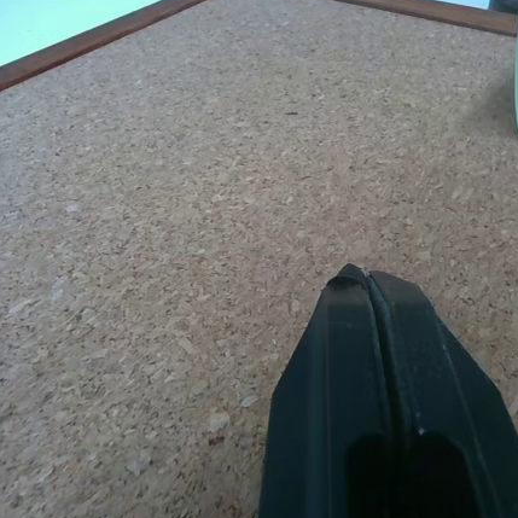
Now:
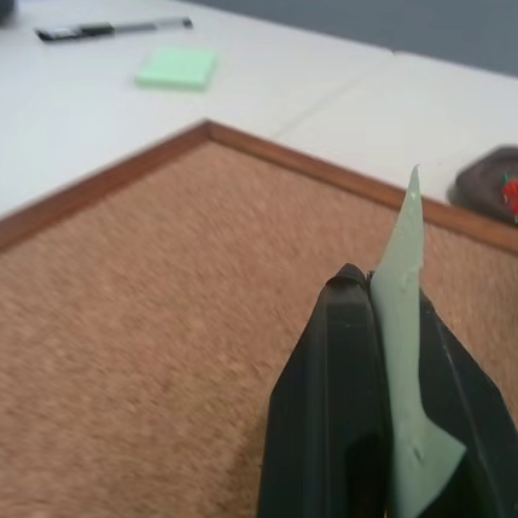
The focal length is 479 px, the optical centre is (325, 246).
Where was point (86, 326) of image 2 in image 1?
[121, 108]
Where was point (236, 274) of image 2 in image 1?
[253, 69]
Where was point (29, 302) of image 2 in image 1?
[78, 96]
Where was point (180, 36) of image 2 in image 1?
out of view
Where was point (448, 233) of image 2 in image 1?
[472, 31]
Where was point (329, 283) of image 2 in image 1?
on the gripper
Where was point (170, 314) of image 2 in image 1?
[192, 97]
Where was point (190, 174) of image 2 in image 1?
[223, 7]
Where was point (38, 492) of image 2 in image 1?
[76, 200]
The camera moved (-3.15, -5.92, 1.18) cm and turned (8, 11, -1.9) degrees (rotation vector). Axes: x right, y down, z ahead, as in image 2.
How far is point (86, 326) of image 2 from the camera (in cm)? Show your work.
In image 1: (121, 108)
Lens distortion: small
With the camera's turn undone = (121, 108) rotated by (-8, -11, 1.9) degrees = (14, 159)
Parallax in y = 159 - 326 = -167 px
Pixels from centre = 159 - 246 = -87 px
Depth = (focal length · move down - pixels from centre · move ahead) / parallax = (479 · (-5.92) - (-87) · 1.18) / (-167) = (-2835.68 - (-102.66)) / (-167) = -2733.02 / (-167) = 16.4 cm
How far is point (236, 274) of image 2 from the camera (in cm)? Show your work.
In image 1: (253, 69)
Lens distortion: small
With the camera's turn undone = (253, 69) rotated by (-8, -11, 1.9) degrees = (165, 132)
Parallax in y = 132 - 274 = -142 px
Pixels from centre = 132 - 246 = -114 px
Depth = (focal length · move down - pixels from centre · move ahead) / parallax = (479 · (-5.92) - (-114) · 1.18) / (-142) = (-2835.68 - (-134.52)) / (-142) = -2701.16 / (-142) = 19.0 cm
